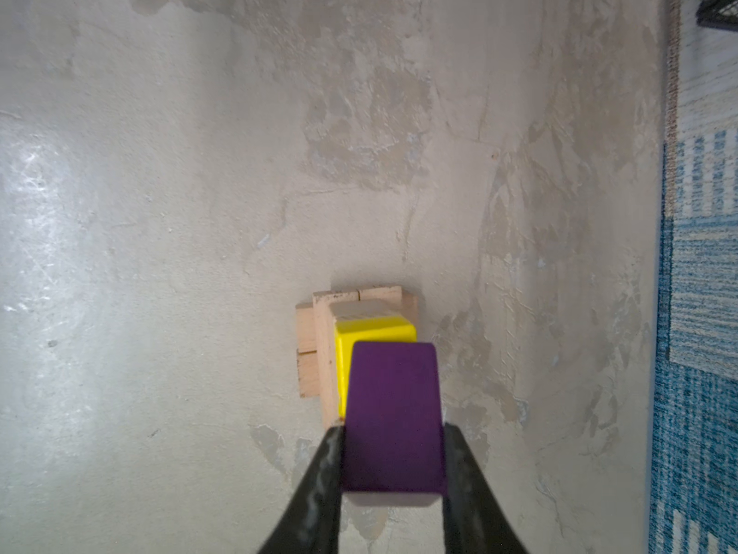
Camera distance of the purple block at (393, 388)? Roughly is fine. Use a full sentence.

Seen from the camera, the purple block at (393, 388) lies at a depth of 4 in.

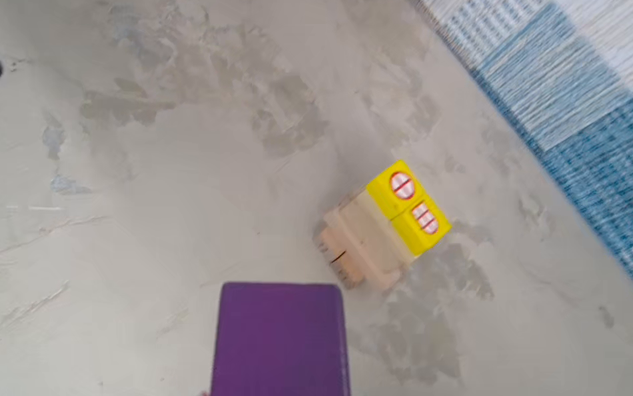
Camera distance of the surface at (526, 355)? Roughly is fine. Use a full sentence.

Seen from the camera, the surface at (526, 355) lies at a depth of 17 in.

